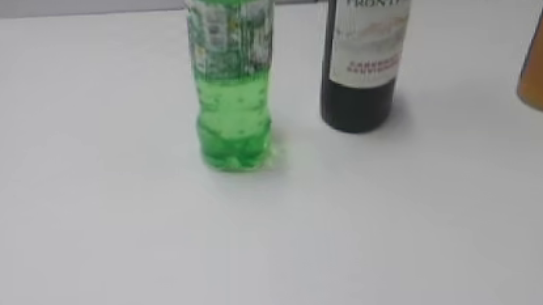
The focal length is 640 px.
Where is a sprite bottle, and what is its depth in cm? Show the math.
Pixel: (229, 50)
Endpoints: (189, 42), (272, 42)
Apparent size = 272 - 189 = 83 px
Physical size ≈ 5.9 cm
Depth = focal length * physical size / apparent size = 640 * 5.9 / 83 = 45.5 cm
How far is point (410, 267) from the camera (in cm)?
45.8
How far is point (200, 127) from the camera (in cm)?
51.5
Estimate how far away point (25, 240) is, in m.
0.49
